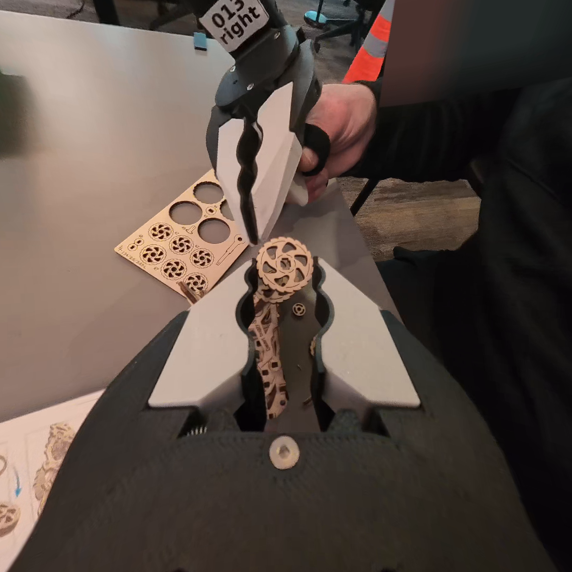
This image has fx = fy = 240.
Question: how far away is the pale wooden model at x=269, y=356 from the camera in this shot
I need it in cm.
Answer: 16.2 centimeters

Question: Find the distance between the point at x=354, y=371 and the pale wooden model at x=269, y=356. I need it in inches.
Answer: 3.9 inches

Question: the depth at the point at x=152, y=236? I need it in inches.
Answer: 9.0 inches

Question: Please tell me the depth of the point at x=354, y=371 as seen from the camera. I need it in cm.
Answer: 7.0 centimeters

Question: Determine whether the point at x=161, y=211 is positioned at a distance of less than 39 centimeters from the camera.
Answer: yep

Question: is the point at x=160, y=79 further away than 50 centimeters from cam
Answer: nope

